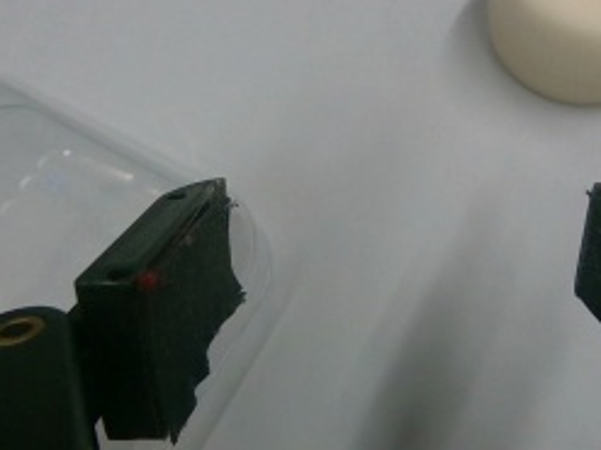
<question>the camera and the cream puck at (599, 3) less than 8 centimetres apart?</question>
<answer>No.</answer>
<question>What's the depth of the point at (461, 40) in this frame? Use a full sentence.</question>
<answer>The point at (461, 40) appears at a camera distance of 18.8 centimetres.</answer>
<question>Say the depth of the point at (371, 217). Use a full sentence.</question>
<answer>The point at (371, 217) appears at a camera distance of 16.7 centimetres.</answer>
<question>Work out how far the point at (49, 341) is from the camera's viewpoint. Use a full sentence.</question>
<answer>From where the picture was taken, the point at (49, 341) is about 6.7 centimetres away.</answer>
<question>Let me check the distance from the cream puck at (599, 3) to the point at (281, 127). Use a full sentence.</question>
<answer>The point at (281, 127) lies at a distance from the cream puck at (599, 3) of about 10.7 centimetres.</answer>
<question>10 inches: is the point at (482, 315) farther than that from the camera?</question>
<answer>No.</answer>
